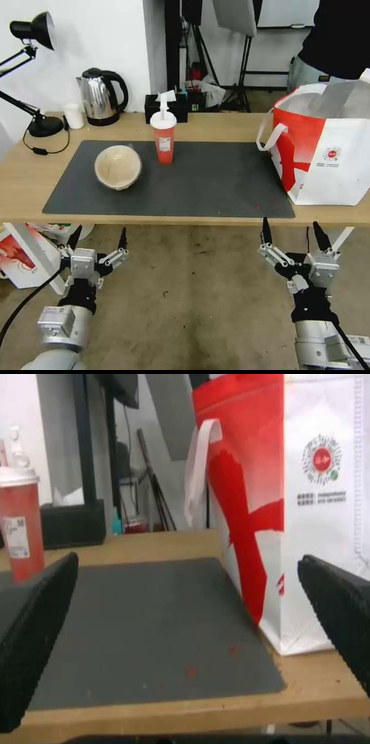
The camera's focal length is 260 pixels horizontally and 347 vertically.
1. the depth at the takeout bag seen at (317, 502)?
Approx. 33.7 cm.
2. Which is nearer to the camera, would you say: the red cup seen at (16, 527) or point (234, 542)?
Point (234, 542).
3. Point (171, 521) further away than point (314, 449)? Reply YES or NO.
YES.
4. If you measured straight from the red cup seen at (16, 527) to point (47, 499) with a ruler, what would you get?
Approx. 45.0 cm.
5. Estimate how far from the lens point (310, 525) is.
Approx. 34.0 cm.
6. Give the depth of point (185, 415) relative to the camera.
Approx. 175.6 cm.
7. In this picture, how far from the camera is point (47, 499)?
Approx. 87.3 cm.
